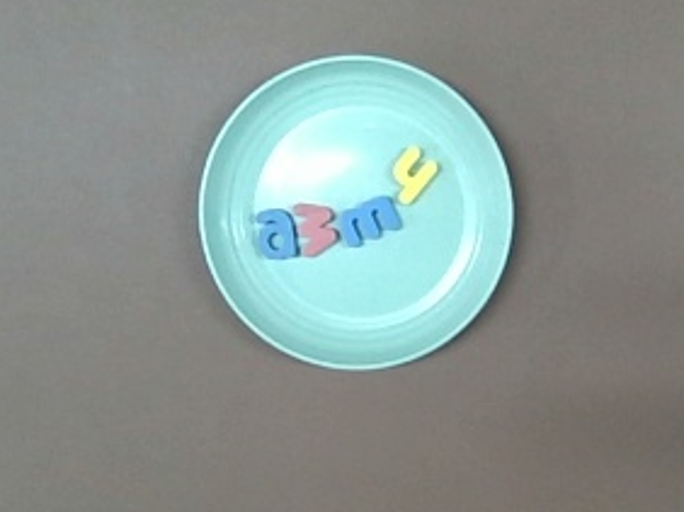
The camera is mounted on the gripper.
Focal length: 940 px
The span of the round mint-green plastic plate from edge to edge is 199 mm.
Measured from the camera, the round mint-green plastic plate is 620 mm away.
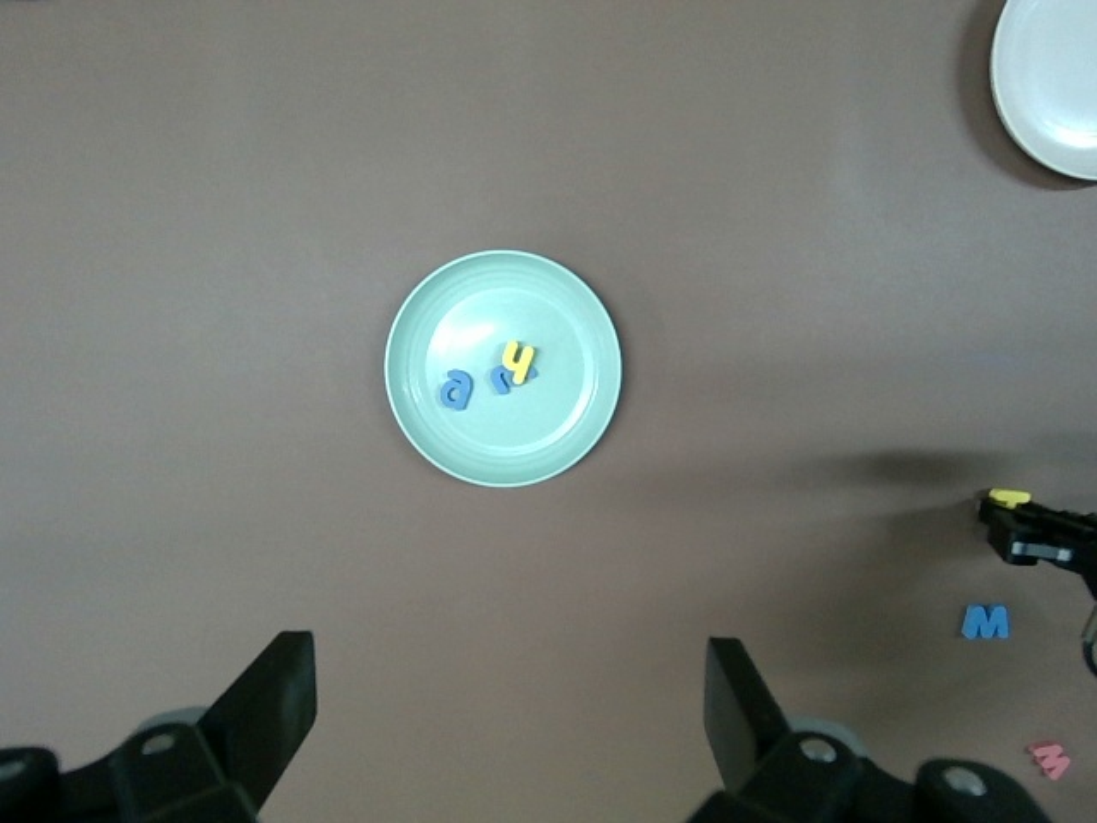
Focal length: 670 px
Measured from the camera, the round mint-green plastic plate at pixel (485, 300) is 571 mm away.
